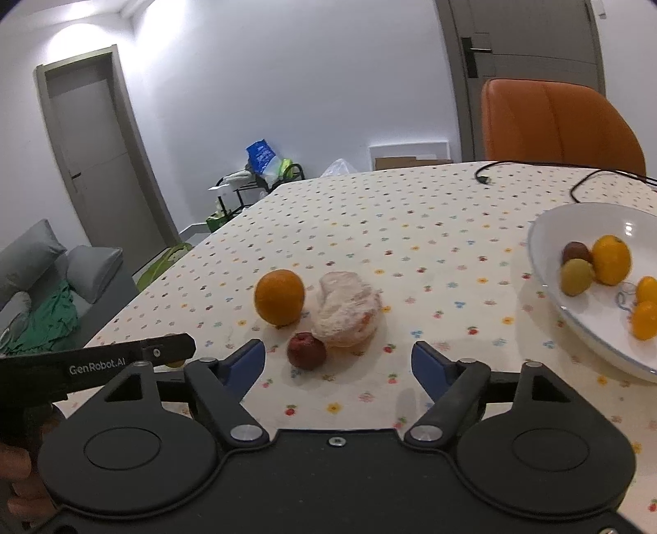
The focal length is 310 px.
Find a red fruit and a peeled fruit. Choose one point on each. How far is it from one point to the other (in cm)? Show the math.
Red fruit: at (306, 350), depth ~ 18.9 cm
Peeled fruit: at (349, 309), depth ~ 20.6 cm
Offset in the image plane ~ 3.7 cm
Depth offset = 20.6 - 18.9 = 1.7 cm
Distance = sqrt(offset in the image plane**2 + depth offset**2) = sqrt(3.7**2 + 1.7**2) = 4.1 cm
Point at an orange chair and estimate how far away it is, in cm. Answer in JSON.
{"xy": [559, 123], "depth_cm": 50.4}
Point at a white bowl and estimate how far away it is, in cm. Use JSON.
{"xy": [546, 263], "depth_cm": 18.6}
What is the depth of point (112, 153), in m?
1.97
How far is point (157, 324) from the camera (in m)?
0.28
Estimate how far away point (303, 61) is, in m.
1.52
